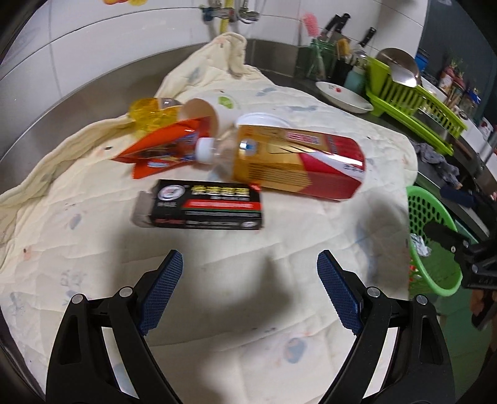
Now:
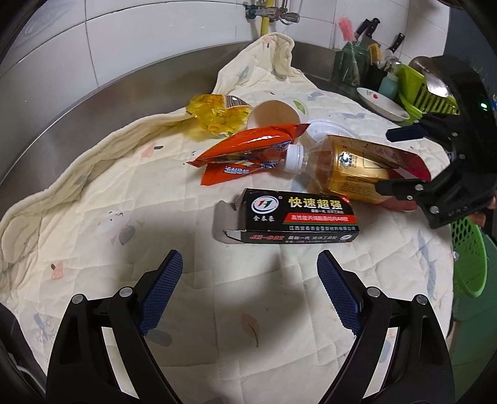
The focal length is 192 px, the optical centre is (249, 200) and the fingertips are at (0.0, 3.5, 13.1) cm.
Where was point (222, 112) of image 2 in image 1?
[157, 113]
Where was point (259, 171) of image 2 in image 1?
[182, 164]
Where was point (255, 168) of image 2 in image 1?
[175, 162]
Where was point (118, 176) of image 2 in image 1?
[76, 173]
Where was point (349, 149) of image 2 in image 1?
[253, 136]
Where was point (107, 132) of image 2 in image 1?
[63, 138]
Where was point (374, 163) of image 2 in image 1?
[281, 148]
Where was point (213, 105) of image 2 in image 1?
[150, 108]
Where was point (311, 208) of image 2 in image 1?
[212, 195]
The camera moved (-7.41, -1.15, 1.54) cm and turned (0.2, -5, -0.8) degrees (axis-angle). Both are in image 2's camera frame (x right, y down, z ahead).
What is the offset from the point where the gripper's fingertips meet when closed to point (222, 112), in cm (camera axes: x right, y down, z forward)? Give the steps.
Same point in image 1: (157, 113)
Lens distortion: too large to triangulate
Depth by eye ≈ 22.9 cm
Right of the camera ≈ -3.6 cm
Down from the camera ≈ -11.4 cm
Offset = (right, down, depth) - fingertips = (-3.6, -11.4, 22.9) - (0.0, 3.5, 13.1) = (-3.6, -14.9, 9.8) cm
Would closing now pinch that exact spot? no
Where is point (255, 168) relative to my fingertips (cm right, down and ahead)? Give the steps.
Same point in image 1: (175, 162)
Lens distortion: too large to triangulate
Depth by eye ≈ 20.1 cm
Right of the camera = (x - centre x) · depth / focal length = (255 - 249) · 20.1 / 192 = 0.6 cm
Down from the camera = (y - centre y) · depth / focal length = (168 - 200) · 20.1 / 192 = -3.4 cm
Offset = (right, down, depth) - fingertips = (0.6, -3.4, 20.1) - (0.0, 3.5, 13.1) = (0.6, -6.9, 7.0) cm
Would closing now pinch that exact spot? no
